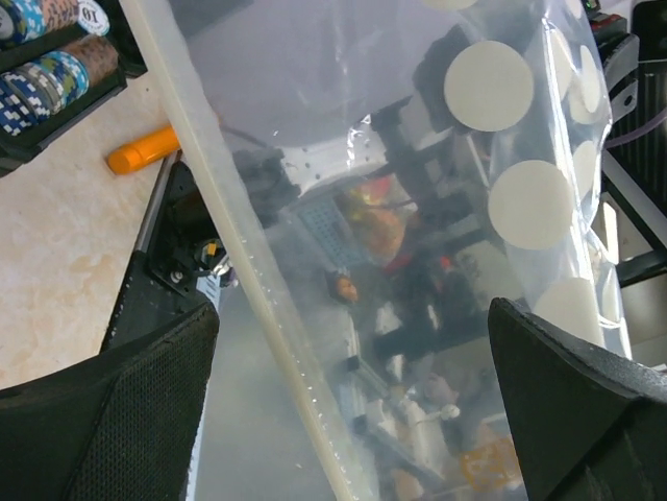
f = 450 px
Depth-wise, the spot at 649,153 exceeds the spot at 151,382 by 3961 mm.
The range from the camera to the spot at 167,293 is 498 mm.
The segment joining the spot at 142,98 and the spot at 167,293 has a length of 278 mm.
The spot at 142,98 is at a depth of 603 mm.
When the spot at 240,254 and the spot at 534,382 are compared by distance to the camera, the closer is the spot at 534,382.
